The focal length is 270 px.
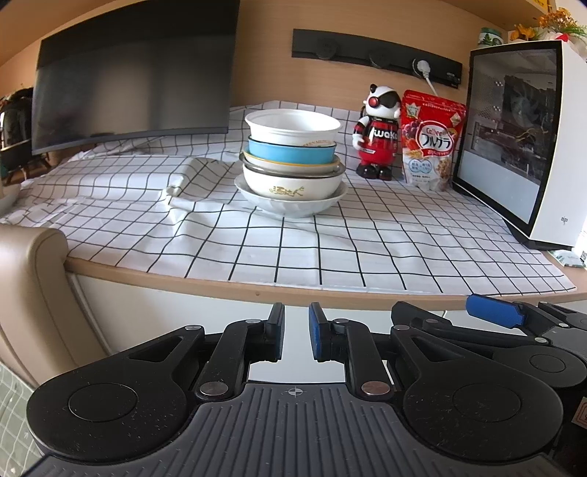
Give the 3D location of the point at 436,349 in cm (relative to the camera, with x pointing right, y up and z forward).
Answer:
(4.7, -3.5, 7.8)

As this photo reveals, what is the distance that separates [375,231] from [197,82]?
54.3 centimetres

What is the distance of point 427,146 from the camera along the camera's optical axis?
60.2cm

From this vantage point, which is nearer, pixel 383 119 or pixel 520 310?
pixel 520 310

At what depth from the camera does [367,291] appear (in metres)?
0.282

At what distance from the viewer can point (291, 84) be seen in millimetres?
665

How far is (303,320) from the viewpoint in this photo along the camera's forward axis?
283 millimetres

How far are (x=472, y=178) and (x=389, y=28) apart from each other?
0.480m

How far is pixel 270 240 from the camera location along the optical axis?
0.354 m

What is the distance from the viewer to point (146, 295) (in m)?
0.284

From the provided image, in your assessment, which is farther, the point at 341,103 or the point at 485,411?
the point at 341,103

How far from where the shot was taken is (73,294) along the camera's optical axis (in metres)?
0.287

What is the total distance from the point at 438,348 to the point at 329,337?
0.040 m

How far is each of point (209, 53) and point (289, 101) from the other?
10.20 inches

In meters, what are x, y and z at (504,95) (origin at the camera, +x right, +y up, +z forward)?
(0.494, 0.346, 0.430)

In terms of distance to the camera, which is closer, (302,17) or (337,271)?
(337,271)

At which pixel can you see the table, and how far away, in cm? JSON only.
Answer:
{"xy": [256, 289], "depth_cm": 27.6}

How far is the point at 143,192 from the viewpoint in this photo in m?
0.473
